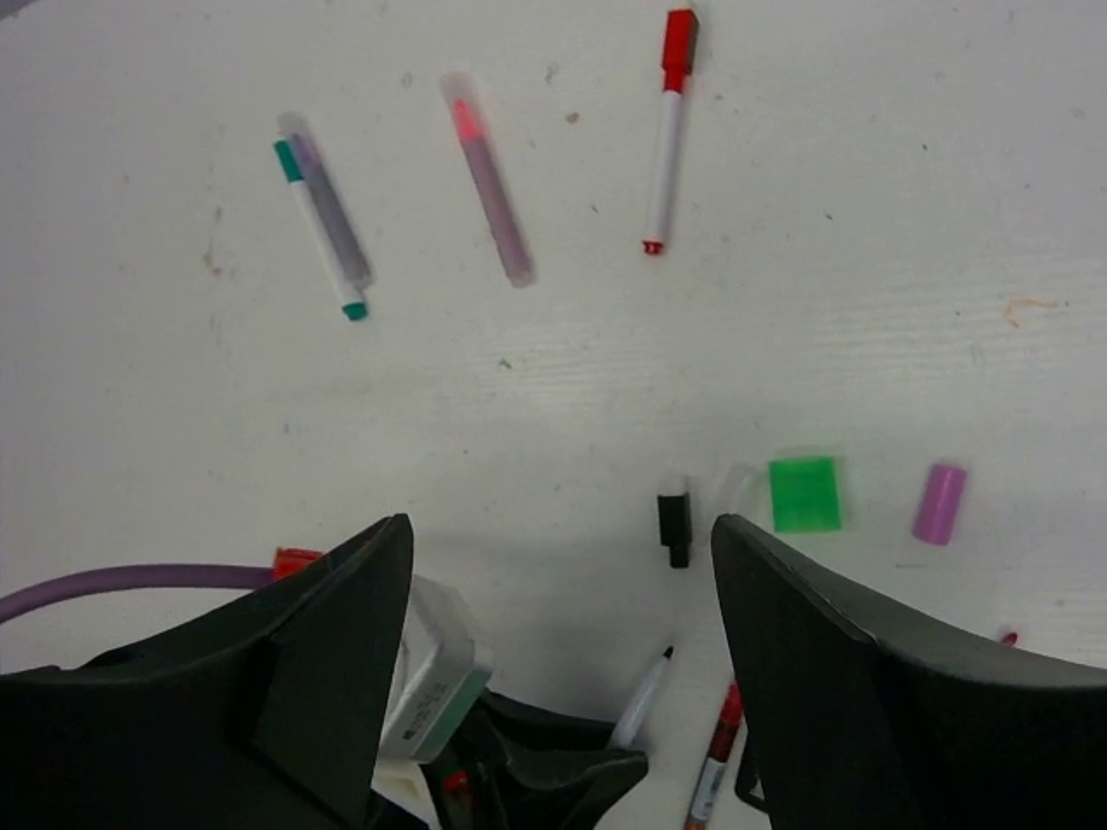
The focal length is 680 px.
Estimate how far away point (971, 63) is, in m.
0.260
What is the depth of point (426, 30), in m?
0.367
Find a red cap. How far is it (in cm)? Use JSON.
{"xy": [680, 38], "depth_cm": 29.5}
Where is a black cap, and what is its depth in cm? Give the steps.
Location: (673, 524)
Edge pixels: (673, 496), (678, 568)
Apparent span = √((678 − 673)² + (568 − 496)²) = 72 px
Real span ≈ 3.3 cm
Distance from the camera = focal length × real span / apparent span = 680 × 3.3 / 72 = 31.2 cm
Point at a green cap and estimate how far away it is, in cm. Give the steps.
Location: (805, 493)
Edge pixels: (802, 457), (808, 532)
Apparent span = √((808 − 802)² + (532 − 457)²) = 75 px
Real span ≈ 3.2 cm
Distance from the camera = focal length × real span / apparent span = 680 × 3.2 / 75 = 29.0 cm
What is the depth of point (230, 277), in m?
0.437
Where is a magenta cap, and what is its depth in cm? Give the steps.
Location: (940, 500)
Edge pixels: (929, 543), (948, 464)
Apparent span = √((948 − 929)² + (543 − 464)²) = 81 px
Real span ≈ 3.2 cm
Distance from the camera = focal length × real span / apparent span = 680 × 3.2 / 81 = 26.9 cm
